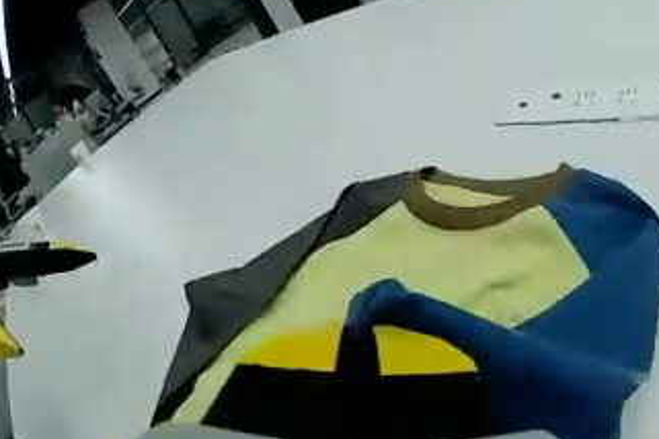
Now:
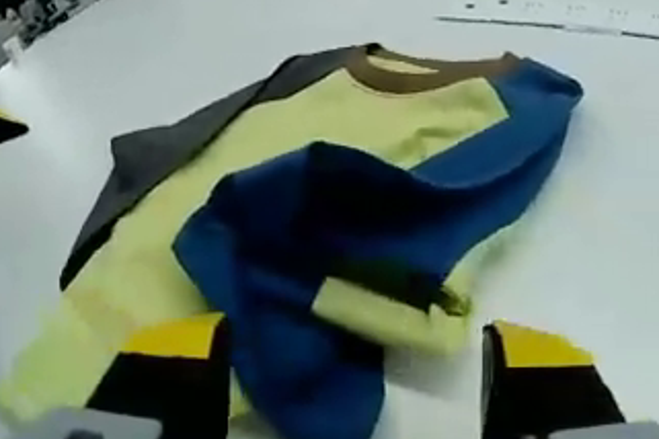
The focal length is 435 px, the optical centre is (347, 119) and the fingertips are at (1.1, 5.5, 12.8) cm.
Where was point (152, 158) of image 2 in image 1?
[228, 307]
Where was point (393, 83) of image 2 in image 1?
[453, 218]
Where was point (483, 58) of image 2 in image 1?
[540, 173]
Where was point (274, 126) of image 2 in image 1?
[343, 269]
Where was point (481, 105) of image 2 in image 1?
[546, 239]
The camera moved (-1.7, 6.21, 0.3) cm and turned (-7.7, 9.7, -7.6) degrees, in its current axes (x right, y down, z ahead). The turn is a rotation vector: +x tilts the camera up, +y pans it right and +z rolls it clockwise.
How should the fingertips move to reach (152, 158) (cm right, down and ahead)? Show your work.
Same point in image 1: (228, 307)
Lens distortion: too large to triangulate
Estimated depth: about 31.1 cm
Right of the camera: about -15.0 cm
Down from the camera: about 3.1 cm
Offset = (right, down, depth) - fingertips = (-15.0, 3.1, 31.1) - (1.1, 5.5, 12.8) = (-16.1, -2.4, 18.3) cm
Would closing now pinch that exact spot? no
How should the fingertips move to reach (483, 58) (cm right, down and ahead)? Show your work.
Same point in image 1: (540, 173)
Lens distortion: too large to triangulate
Estimated depth: about 32.9 cm
Right of the camera: about 10.7 cm
Down from the camera: about -4.8 cm
Offset = (right, down, depth) - fingertips = (10.7, -4.8, 32.9) - (1.1, 5.5, 12.8) = (9.6, -10.3, 20.1) cm
Would closing now pinch that exact spot? no
